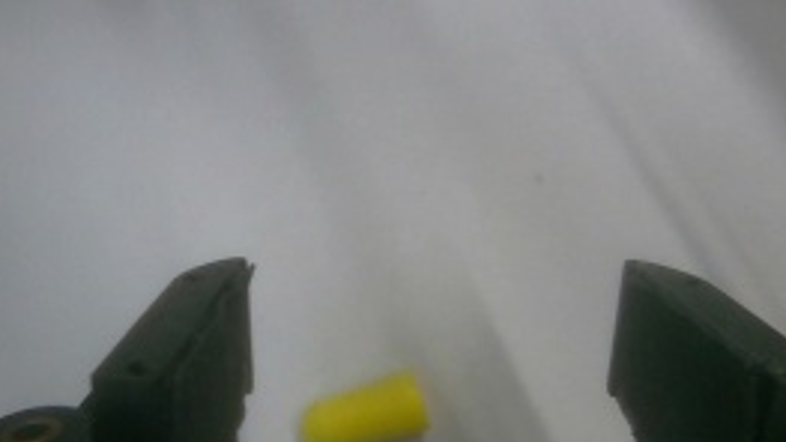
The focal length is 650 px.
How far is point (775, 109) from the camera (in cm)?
15.9
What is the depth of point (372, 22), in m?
0.169
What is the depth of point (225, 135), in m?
0.158
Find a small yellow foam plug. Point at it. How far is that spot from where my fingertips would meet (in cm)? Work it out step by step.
Where the fingertips would meet: at (423, 294), depth: about 11.2 cm
Small yellow foam plug: at (366, 416), depth: about 12.3 cm
Forward = object depth - fingertip depth = 12.3 - 11.2 = 1.1 cm
Right of the fingertips: about -1.0 cm
Down from the fingertips: about 2.4 cm
Distance = sqrt(forward^2 + right^2 + down^2) = sqrt(1.1^2 + (-1.0)^2 + 2.4^2) = 2.8 cm
